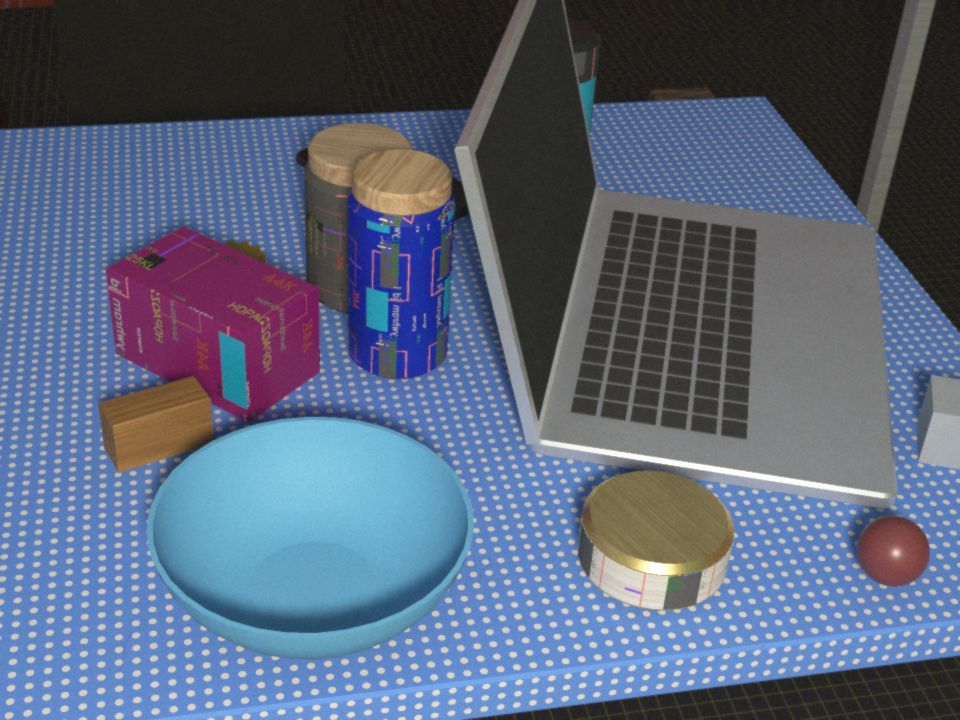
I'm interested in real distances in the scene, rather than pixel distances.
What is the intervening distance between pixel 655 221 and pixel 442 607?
43.5cm

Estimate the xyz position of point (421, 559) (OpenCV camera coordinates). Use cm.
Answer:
(-3.2, 11.0, 78.1)

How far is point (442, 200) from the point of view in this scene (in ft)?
2.856

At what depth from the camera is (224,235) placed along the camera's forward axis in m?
1.073

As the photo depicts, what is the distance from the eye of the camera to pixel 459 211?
1.107 meters

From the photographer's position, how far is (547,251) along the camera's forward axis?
93.6 centimetres

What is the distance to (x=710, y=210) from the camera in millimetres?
1120

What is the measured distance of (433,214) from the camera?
0.870m

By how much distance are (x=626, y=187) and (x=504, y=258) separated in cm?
37.0

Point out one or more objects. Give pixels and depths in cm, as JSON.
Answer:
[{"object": "box", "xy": [215, 321], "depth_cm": 86.2}, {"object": "can", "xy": [655, 540], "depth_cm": 77.4}]

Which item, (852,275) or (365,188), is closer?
(365,188)

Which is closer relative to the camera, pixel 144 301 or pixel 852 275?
pixel 144 301

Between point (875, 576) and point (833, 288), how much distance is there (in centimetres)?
30.2

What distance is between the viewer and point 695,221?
43.40 inches

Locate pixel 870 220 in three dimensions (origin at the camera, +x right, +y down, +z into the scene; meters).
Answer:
(0.743, -0.265, 2.704)

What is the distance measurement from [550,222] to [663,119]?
36.5 centimetres

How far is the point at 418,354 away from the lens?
92.2cm

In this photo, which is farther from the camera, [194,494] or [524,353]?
[524,353]
